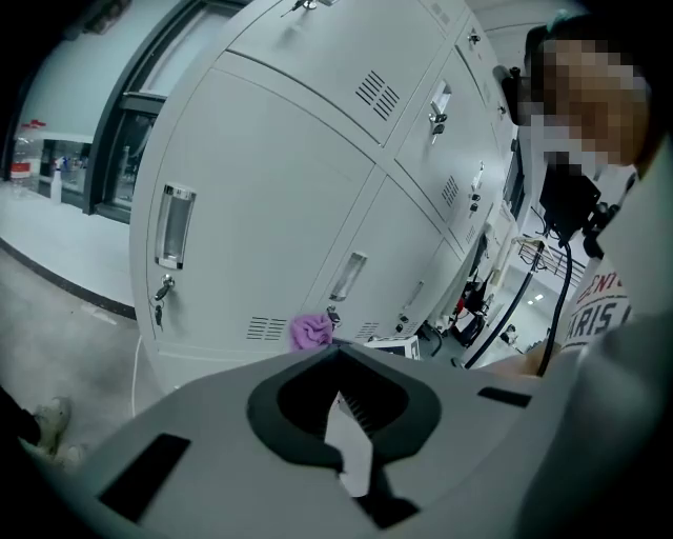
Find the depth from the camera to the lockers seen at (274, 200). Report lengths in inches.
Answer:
7.4 inches, roughly.
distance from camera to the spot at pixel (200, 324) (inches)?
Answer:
Estimated at 8.4 inches.
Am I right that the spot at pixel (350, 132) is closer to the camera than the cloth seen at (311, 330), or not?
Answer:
Yes.
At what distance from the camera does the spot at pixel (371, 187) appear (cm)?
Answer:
The spot at pixel (371, 187) sits about 24.2 centimeters away.
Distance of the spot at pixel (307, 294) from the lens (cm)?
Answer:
About 28.8 centimeters.
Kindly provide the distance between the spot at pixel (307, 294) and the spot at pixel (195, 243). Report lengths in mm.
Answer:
It comes to 196 millimeters.
